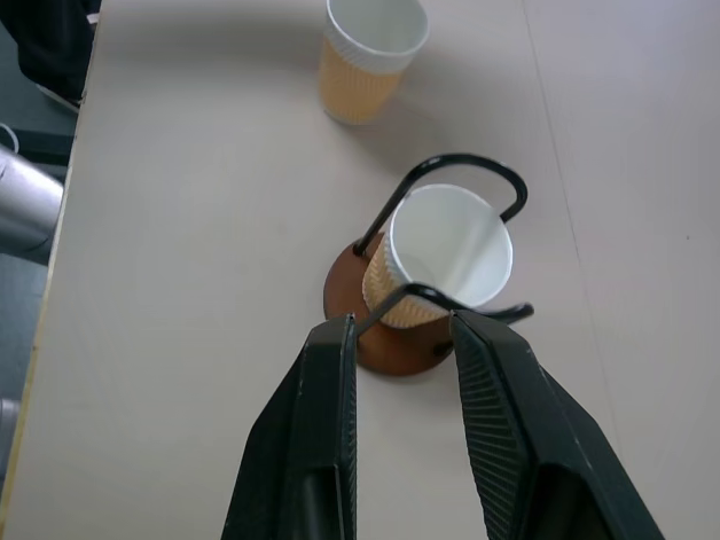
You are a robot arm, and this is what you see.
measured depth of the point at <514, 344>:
7.8 cm
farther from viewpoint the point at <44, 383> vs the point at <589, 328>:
the point at <589, 328>
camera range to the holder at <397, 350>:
31.9 cm
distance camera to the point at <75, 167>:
32.4 cm
